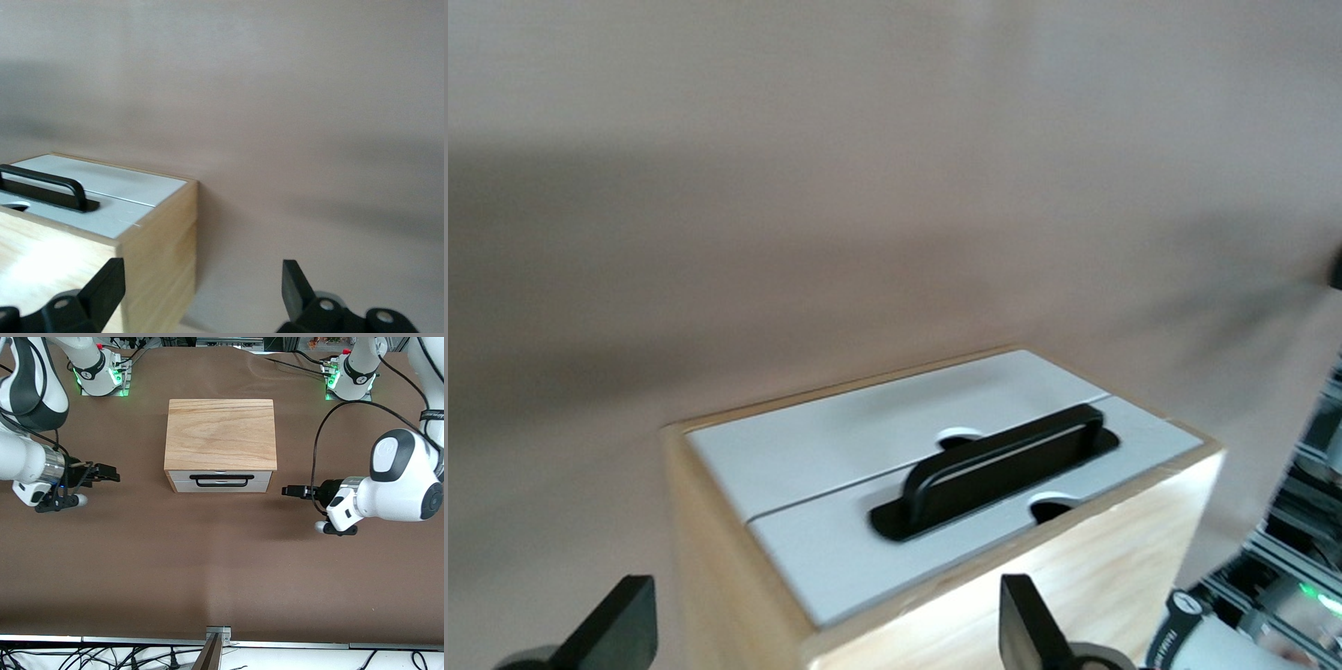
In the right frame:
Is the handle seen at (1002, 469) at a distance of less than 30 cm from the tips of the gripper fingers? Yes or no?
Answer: Yes
